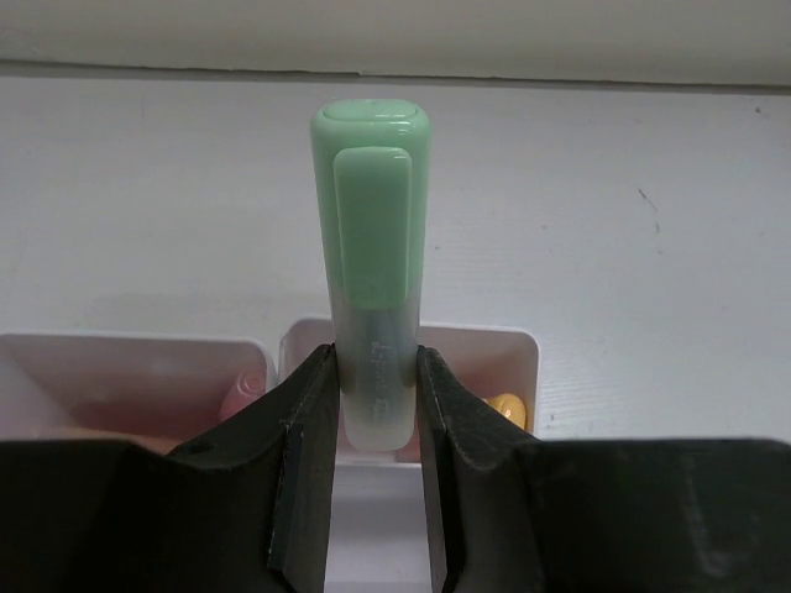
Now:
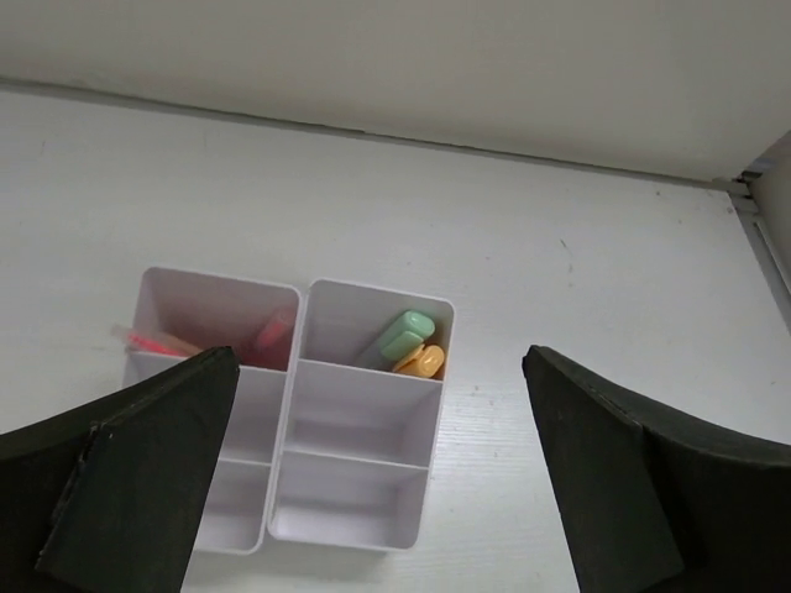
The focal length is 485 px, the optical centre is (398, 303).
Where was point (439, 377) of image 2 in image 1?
hidden
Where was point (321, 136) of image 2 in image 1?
[301, 86]
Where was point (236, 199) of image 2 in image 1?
[194, 186]
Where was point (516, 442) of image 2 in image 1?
hidden
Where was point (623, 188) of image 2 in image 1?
[711, 110]
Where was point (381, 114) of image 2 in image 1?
[378, 46]
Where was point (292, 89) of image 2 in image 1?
[253, 25]
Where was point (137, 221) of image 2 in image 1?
[61, 233]
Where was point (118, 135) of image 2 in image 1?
[26, 116]
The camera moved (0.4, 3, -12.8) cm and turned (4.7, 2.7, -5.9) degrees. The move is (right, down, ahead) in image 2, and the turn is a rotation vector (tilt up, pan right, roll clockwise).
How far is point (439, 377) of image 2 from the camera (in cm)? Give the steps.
In image 1: hidden, so can't triangulate
Depth ≈ 31.1 cm
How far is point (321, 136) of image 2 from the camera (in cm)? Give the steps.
In image 1: (301, 86)
Lens distortion: small
Corrected for the turn = (301, 86) rotated by (-4.7, -2.7, 5.9) degrees = (301, 121)
Disparity in x = 301 - 321 = -20 px
Pixels from centre = 301 - 398 = -97 px
Depth = (focal length × move right - pixels from centre × move ahead) / disparity = (485 × 0.4 - (-97) × (-12.8)) / (-20) = (194 - 1241.6) / (-20) = -1047.6 / (-20) = 52.4 cm
